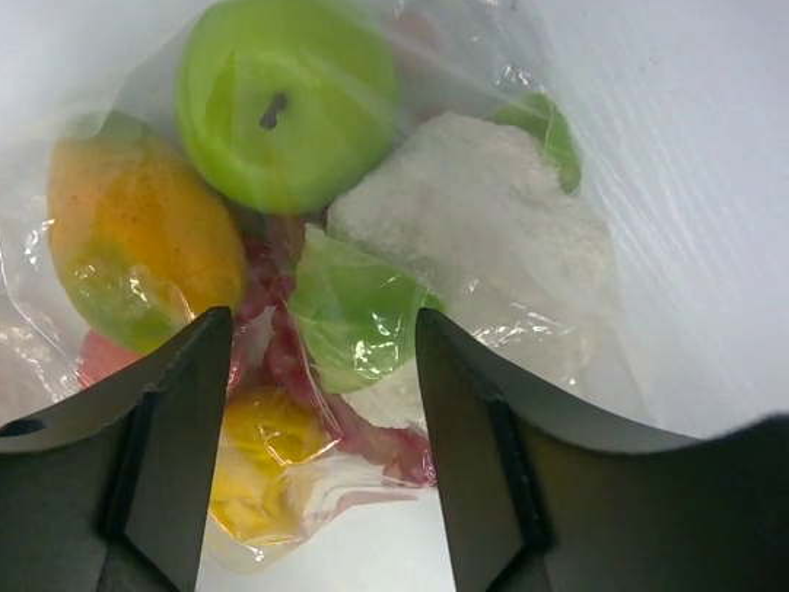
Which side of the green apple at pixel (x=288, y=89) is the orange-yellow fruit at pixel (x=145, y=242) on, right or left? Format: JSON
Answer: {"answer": "left"}
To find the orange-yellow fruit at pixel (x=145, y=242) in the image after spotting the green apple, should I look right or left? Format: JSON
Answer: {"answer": "left"}
